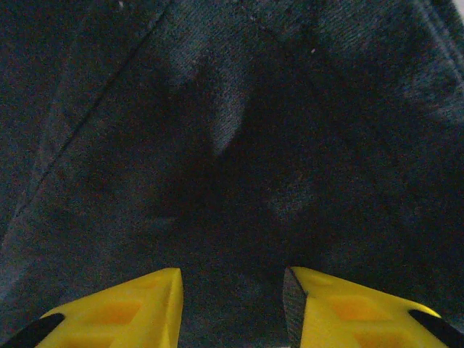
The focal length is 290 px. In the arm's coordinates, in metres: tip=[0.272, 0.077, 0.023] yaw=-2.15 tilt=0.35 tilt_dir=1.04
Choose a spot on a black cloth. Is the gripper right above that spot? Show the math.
Black cloth: pixel (233, 141)
Where the gripper would land: (240, 265)
Error right in the picture ≈ -0.003 m
Error up in the picture ≈ 0.046 m
Picture right, in the arm's axes = (cos(yaw), sin(yaw)) = (cos(-2.15), sin(-2.15)) = (-0.547, -0.837)
Picture up, in the arm's axes = (-sin(yaw), cos(yaw)) = (0.837, -0.547)
Move = error right · picture right + error up · picture up = -0.003 · (-0.547, -0.837) + 0.046 · (0.837, -0.547) = (0.040, -0.023) m
New position = tip + move = (0.272, 0.077) + (0.040, -0.023) = (0.312, 0.054) m
Length of the move = √(0.040² + (-0.023)²) = 0.046 m
Lined up (within 0.02 m)? 0.046 ≥ 0.02, so no
